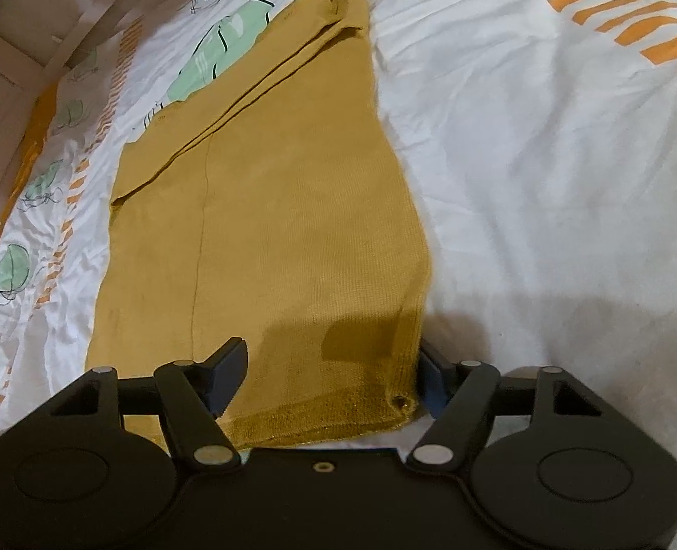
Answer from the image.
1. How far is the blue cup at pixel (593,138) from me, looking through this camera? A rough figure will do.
not in frame
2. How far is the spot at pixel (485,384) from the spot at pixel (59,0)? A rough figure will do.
154 centimeters
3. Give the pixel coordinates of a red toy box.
not in this picture
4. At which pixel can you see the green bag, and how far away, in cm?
can't see any green bag
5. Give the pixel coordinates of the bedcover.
(546,158)
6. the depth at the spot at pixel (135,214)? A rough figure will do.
39 centimeters
